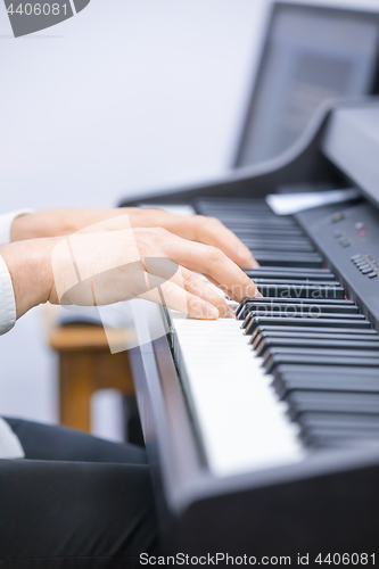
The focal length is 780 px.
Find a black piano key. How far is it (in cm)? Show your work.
Pixel: (305, 322)
Endpoints: (244, 322), (369, 322)
Apparent size = 369 − 244 = 125 px
Physical size ≈ 8.5 cm
Distance = focal length × physical size ÷ apparent size = 780 × 8.5 ÷ 125 = 53.0 cm
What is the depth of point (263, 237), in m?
0.660
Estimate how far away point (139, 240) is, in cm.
55.5
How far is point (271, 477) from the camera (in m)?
0.386
